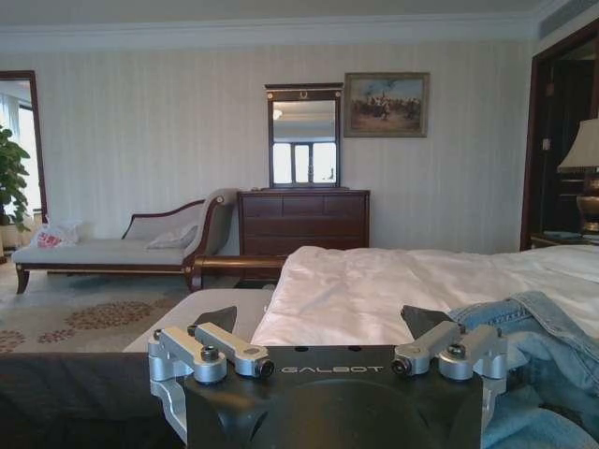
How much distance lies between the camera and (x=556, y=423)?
0.34 metres

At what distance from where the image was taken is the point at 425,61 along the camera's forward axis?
140.57 inches

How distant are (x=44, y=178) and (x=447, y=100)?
13.739ft

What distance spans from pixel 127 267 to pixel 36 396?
273.6 centimetres

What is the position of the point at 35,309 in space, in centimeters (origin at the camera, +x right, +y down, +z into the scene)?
(-204.3, 62.1, 282.5)

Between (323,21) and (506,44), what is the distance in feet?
5.84

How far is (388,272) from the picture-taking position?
4.226 ft

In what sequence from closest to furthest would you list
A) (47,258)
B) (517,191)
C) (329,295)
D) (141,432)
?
1. (141,432)
2. (329,295)
3. (47,258)
4. (517,191)

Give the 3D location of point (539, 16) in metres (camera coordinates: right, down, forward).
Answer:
(2.212, -1.965, 3.387)

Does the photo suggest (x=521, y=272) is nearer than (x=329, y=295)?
No

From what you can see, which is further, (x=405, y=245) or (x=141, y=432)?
(x=405, y=245)

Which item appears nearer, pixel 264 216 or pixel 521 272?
pixel 521 272

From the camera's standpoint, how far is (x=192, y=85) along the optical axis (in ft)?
12.03

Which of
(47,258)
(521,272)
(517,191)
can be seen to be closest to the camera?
(521,272)

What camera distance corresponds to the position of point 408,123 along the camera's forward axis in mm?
3635

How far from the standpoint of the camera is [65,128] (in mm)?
3763

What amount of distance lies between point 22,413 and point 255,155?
3298mm

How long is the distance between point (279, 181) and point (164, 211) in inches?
48.77

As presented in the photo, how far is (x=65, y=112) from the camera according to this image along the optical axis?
12.285ft

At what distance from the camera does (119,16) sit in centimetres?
339.6

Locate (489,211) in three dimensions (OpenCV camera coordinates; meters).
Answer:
(1.911, -0.171, 3.720)

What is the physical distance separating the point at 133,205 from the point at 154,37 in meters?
1.68

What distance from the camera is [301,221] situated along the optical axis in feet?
10.79
